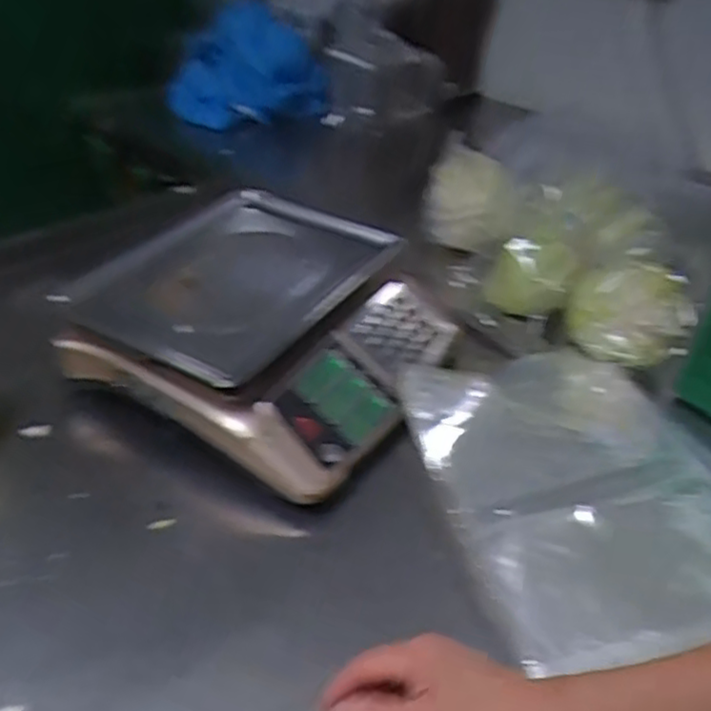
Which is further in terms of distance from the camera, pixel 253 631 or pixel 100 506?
pixel 100 506

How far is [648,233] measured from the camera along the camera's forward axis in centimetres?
85.0

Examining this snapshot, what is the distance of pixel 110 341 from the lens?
26.62 inches

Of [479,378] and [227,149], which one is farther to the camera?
[227,149]

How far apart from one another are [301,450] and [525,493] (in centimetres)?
22.7

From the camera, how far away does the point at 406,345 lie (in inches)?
30.90

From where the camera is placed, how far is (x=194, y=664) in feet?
1.798

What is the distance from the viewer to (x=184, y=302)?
71.2cm

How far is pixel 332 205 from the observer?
140.0 cm

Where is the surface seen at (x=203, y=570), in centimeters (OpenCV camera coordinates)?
(-13.2, 18.6, 61.5)

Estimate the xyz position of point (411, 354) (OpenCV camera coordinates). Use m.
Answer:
(0.061, -0.002, 0.782)

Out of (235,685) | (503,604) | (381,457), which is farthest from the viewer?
(381,457)

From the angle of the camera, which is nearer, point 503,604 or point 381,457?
point 503,604

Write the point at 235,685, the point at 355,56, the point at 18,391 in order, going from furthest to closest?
the point at 355,56 → the point at 18,391 → the point at 235,685

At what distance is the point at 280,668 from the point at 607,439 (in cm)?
41.5

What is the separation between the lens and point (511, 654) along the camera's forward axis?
57.1 cm

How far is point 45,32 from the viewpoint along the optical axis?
57.53 inches

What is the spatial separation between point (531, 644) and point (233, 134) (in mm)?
952

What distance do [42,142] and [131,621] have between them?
4.539ft

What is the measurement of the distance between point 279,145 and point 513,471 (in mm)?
787

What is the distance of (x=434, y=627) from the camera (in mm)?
591

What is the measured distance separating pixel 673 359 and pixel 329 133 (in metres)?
0.710

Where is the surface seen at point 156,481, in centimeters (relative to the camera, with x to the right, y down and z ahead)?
(-20.7, 13.2, 74.1)
